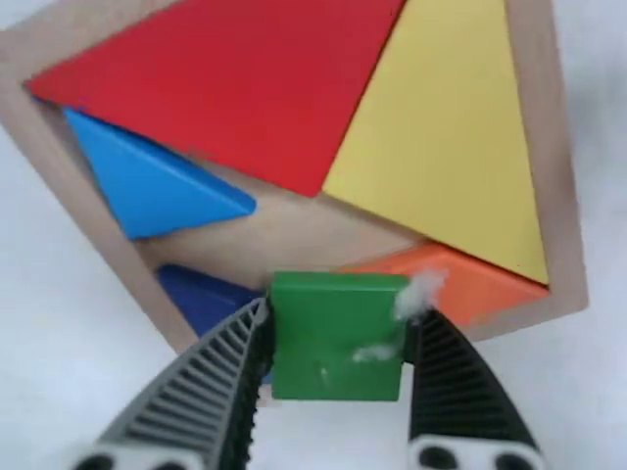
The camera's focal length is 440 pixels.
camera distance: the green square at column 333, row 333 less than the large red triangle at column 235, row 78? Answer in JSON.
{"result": false}
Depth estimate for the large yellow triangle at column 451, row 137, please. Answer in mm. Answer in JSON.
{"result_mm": 104}
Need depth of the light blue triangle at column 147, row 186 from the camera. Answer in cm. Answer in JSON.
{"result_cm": 11.0}
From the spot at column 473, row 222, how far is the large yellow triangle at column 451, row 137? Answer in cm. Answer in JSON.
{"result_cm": 2.4}
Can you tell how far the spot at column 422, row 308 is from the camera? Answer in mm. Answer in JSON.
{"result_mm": 114}
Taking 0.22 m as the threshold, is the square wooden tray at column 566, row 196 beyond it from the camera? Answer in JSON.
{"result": false}
